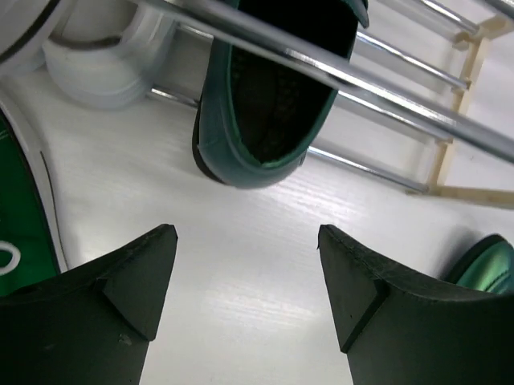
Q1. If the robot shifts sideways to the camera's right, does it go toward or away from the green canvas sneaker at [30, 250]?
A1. away from

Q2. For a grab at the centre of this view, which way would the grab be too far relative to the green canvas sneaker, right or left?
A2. right

